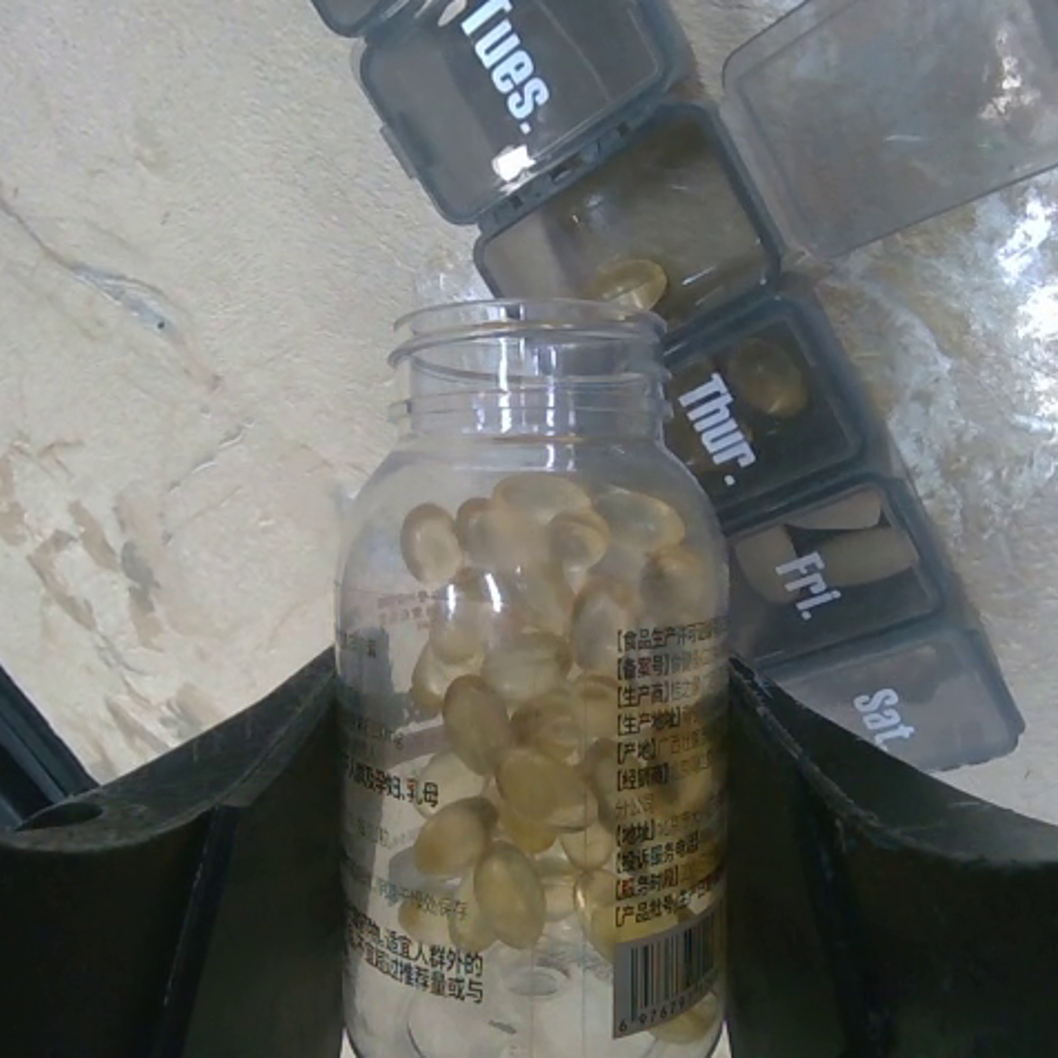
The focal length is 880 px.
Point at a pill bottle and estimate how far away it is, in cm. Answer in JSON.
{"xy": [534, 572], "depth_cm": 9.7}
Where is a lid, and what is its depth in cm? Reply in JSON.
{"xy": [879, 112], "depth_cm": 12.2}
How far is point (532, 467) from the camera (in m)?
0.101
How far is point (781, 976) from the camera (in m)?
0.092
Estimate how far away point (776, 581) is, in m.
0.138
